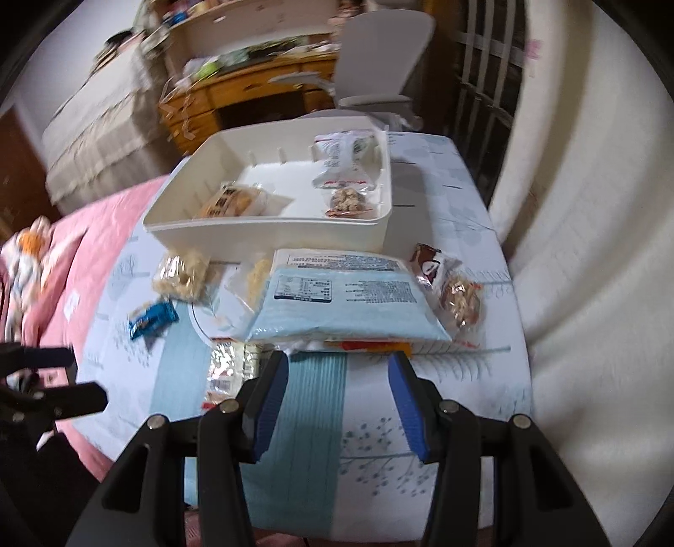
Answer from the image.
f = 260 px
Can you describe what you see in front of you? A table with a patterned cover holds an open white bin with a few wrapped items inside. In front of the bin are a large pale blue packet and several smaller packaged items. Behind the table are a grey office chair and a wooden desk, and a pale curtain hangs on the right.
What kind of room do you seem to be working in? It looks like a lived-in bedroom, with a pink-covered bed and a desk and chair in the background.
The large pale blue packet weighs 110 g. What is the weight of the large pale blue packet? 110 g
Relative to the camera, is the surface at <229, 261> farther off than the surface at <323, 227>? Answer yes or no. Yes
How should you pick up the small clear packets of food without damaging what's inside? Grip them lightly by a loose edge of the wrapper and lift slowly, so the contents aren't crushed.
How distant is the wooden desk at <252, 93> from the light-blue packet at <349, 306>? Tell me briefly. 1321 millimeters or so.
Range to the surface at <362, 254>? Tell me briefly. The surface at <362, 254> sits about 254 millimeters away.
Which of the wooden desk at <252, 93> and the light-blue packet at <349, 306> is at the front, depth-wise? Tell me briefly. That would be the light-blue packet.
